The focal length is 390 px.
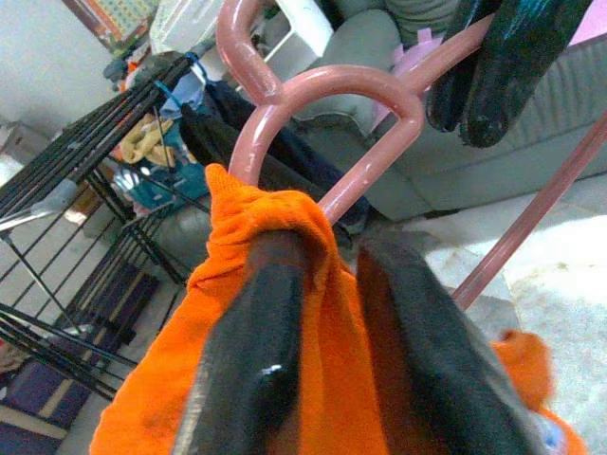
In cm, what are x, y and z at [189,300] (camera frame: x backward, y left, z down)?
(-10.8, 3.4, 2.1)

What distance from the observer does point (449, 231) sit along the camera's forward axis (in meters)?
1.147

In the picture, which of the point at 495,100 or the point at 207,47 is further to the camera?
the point at 207,47

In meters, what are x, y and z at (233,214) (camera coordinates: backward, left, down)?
(-0.103, 0.020, -0.003)

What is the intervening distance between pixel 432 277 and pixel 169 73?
93.7 cm

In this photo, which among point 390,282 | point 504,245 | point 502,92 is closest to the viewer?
point 390,282

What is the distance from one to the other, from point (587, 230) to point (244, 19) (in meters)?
1.065

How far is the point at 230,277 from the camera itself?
0.336 ft

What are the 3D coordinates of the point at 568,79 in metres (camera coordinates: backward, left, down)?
(-0.769, -0.531, -0.301)

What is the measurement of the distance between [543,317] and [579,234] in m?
0.235

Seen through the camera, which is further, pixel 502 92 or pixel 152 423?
pixel 502 92

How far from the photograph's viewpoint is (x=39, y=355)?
1229mm

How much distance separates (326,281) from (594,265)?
995 millimetres

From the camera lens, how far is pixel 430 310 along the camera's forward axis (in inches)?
2.57

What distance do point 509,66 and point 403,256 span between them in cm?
8.7

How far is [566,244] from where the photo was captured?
3.021 ft

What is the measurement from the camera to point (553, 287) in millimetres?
874

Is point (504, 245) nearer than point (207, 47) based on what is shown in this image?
Yes

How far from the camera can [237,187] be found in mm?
109

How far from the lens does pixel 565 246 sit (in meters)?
0.918

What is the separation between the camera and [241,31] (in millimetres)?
104

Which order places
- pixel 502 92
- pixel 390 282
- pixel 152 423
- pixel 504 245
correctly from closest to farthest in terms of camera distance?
pixel 390 282 → pixel 152 423 → pixel 502 92 → pixel 504 245

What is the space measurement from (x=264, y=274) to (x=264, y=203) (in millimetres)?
27
